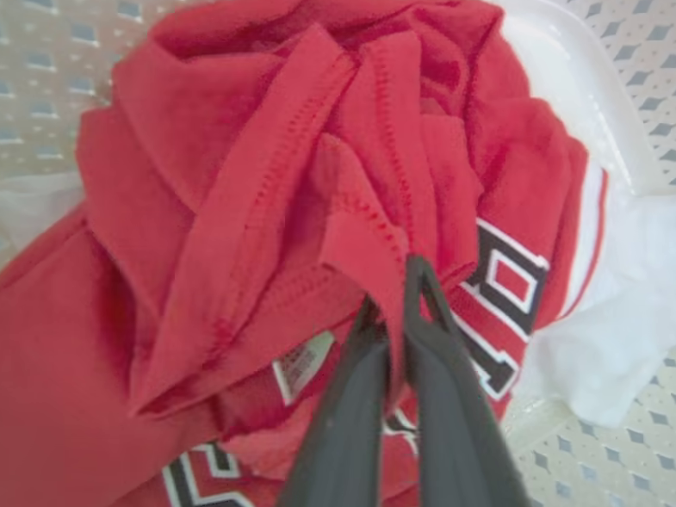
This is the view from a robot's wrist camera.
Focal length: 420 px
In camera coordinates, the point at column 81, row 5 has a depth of 11.8 centimeters.
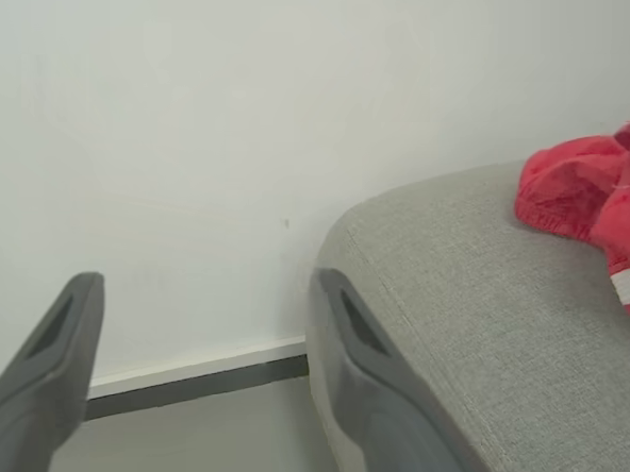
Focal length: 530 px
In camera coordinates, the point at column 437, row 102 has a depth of 63.0 centimeters.
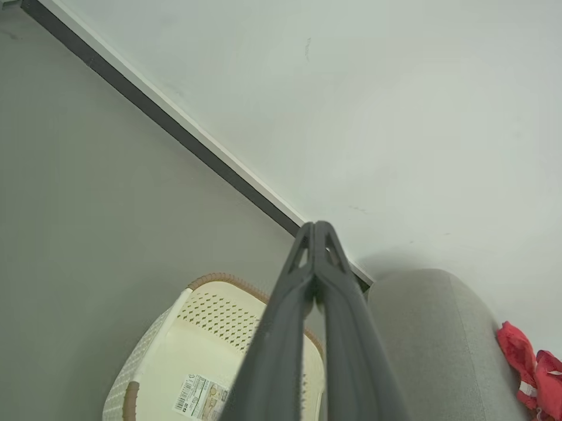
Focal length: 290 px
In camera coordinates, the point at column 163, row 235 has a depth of 55.1 centimeters.
